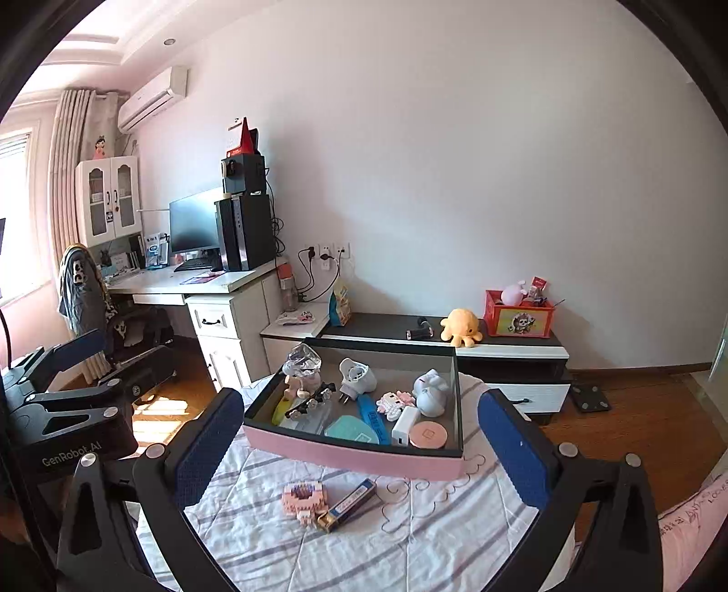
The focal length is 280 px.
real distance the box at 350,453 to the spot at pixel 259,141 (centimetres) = 164
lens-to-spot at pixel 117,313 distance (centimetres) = 123
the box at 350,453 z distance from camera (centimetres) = 29
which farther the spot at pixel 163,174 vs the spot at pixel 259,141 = spot at pixel 163,174
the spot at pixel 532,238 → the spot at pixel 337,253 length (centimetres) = 103
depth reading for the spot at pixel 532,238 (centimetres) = 119
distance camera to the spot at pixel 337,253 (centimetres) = 147
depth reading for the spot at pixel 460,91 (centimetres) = 101
